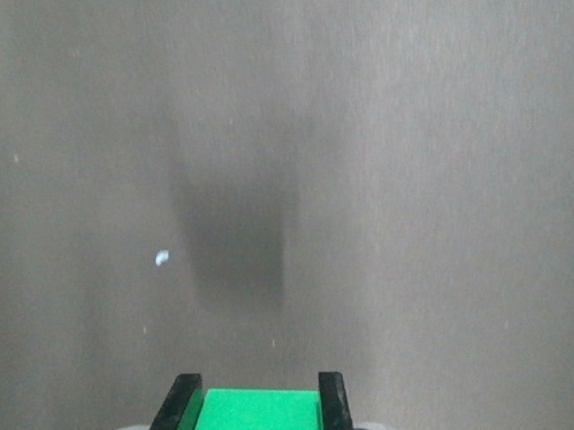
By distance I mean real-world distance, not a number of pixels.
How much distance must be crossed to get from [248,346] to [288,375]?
22 millimetres

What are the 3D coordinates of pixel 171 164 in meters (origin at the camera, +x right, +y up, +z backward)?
(-0.048, 0.021, -0.216)

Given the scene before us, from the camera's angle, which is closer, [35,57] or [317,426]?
[317,426]

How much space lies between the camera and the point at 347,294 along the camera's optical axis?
0.220 metres

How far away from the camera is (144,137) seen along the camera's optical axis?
21.5 centimetres

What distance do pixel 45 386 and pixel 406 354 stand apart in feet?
0.529

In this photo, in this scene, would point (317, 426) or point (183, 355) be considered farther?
point (183, 355)

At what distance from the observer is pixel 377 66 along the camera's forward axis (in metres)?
0.207

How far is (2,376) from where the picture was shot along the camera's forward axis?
232mm

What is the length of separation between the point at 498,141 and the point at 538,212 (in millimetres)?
34

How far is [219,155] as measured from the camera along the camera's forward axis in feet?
0.704

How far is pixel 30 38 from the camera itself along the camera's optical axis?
0.695 ft

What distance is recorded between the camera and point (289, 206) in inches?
8.50

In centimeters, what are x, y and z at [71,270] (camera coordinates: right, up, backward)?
(-9.2, -2.4, -22.4)

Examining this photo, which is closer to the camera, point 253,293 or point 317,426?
point 317,426

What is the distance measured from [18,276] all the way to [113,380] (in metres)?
0.062

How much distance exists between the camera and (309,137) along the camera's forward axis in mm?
212

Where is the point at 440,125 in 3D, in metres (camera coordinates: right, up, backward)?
(0.061, 0.036, -0.209)

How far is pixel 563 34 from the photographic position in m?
0.202

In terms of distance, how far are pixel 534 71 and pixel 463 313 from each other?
10.2 centimetres

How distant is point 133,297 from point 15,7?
127 mm
